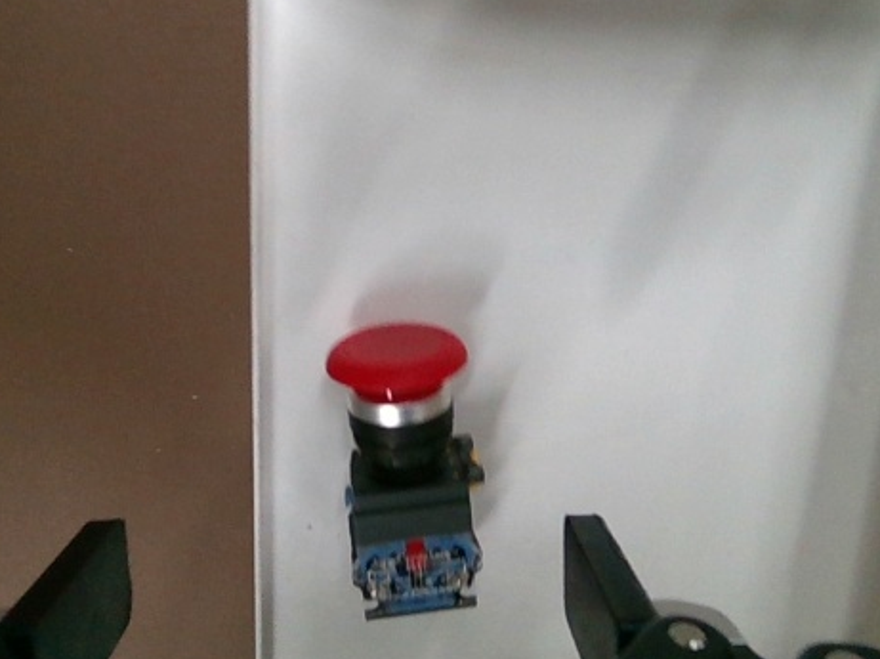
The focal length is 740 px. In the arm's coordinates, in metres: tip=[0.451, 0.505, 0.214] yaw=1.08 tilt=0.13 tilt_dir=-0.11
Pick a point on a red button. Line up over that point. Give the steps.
Red button: at (405, 361)
Going straight down, the gripper lands at: (348, 417)
Gap right in the picture: about 0.017 m
Gap up in the picture: about 0.019 m
Picture right, in the arm's axes = (cos(yaw), sin(yaw)) = (cos(1.08), sin(1.08)) = (0.471, 0.882)
Picture up, in the arm's axes = (-sin(yaw), cos(yaw)) = (-0.882, 0.471)
Move = gap right * picture right + gap up * picture up = 0.017 * (0.471, 0.882) + 0.019 * (-0.882, 0.471) = (-0.009, 0.024) m
Goal = tip + move = (0.451, 0.505) + (-0.009, 0.024) = (0.442, 0.529) m
Length of the move = sqrt((-0.009)^2 + 0.024^2) = 0.026 m
Already lined up (within 0.02 m)? 0.026 >= 0.02, so no
